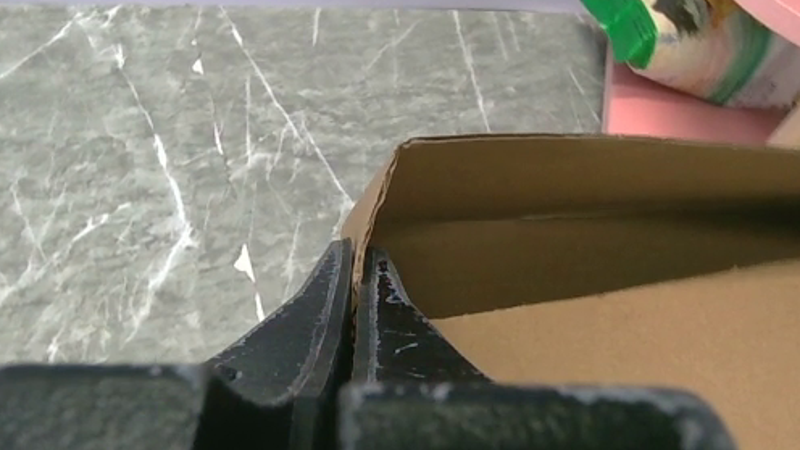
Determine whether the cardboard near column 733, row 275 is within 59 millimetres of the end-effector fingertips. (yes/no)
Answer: No.
